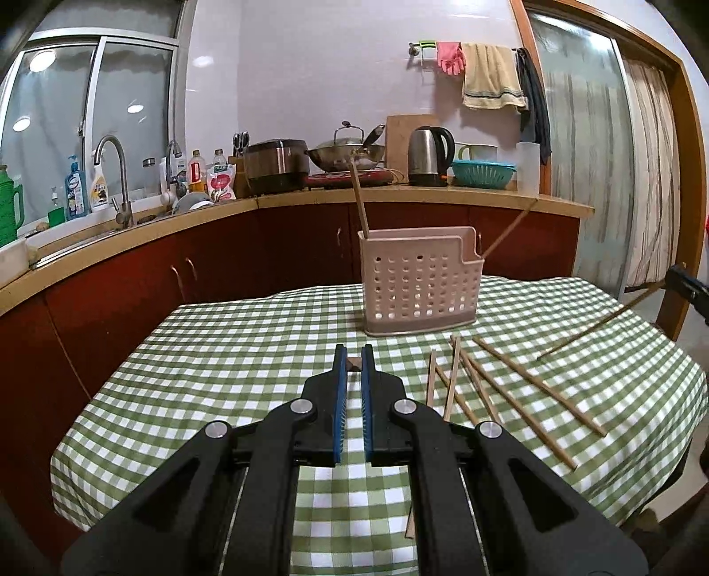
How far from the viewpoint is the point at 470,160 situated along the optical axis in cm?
89.8

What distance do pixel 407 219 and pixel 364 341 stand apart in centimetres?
50.1

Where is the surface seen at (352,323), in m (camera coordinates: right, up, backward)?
(-0.004, -0.060, -0.445)

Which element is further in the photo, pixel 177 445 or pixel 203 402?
pixel 203 402

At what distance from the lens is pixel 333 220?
2.840 ft

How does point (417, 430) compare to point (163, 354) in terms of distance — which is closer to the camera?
point (417, 430)

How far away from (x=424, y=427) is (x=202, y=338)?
1.467 feet

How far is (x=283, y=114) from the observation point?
1.324 meters

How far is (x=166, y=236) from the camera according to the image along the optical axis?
1.905 feet

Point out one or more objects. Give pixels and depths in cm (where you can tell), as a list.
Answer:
- red-fronted kitchen counter (399, 195): 75.5 cm
- chopstick (353, 363)
- green-checked table (222, 377): 32.1 cm
- sink tap (124, 181)
- pink perforated utensil basket (419, 284): 37.4 cm

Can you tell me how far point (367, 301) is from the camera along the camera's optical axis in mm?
388

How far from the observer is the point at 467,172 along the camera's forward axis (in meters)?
0.937

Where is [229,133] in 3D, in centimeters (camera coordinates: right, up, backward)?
(-77.5, 95.1, -137.6)

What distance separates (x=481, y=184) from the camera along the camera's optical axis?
3.100 ft

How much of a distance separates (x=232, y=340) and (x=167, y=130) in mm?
1450

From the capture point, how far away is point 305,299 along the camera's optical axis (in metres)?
0.537

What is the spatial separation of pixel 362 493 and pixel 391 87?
4.903ft

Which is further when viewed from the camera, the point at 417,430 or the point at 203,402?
the point at 203,402
